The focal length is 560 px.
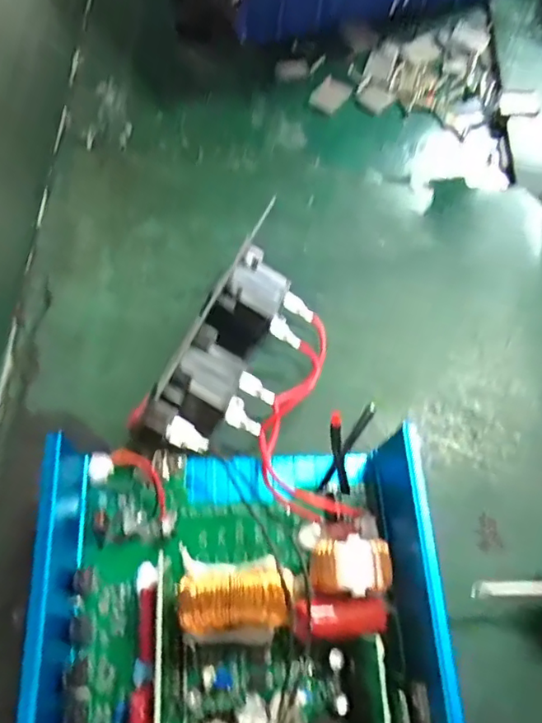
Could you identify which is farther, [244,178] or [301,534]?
[244,178]

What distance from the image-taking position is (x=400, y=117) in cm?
37.8

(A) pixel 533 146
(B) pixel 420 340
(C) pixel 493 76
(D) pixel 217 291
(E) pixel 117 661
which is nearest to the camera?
(E) pixel 117 661

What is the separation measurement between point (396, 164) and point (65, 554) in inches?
11.34

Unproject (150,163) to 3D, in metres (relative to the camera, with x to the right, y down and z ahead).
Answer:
(-0.073, -0.119, 0.345)

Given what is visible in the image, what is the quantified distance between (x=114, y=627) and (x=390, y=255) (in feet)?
0.781

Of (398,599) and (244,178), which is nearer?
(398,599)

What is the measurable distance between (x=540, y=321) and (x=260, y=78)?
0.762 ft

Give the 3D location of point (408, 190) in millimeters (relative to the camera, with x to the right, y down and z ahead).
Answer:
(82, -103, 351)

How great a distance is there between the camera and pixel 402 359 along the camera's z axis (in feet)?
1.002

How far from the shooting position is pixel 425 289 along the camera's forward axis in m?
0.320

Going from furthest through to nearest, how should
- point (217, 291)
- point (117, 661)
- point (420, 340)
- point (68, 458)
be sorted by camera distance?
point (420, 340) > point (217, 291) > point (68, 458) > point (117, 661)

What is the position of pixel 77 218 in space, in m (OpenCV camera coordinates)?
(-0.111, -0.081, 0.324)

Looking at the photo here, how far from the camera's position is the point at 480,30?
410 mm

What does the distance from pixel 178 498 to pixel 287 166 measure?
8.41 inches

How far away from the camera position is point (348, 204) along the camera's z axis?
0.339 metres

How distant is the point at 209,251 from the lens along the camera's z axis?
0.318 metres

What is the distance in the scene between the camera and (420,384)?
0.302 m

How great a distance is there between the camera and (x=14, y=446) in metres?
0.266

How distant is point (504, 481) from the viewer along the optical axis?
0.951ft

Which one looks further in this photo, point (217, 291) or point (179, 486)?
point (217, 291)

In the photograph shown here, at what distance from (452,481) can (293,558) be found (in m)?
0.105

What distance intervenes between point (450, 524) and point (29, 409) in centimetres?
22.0
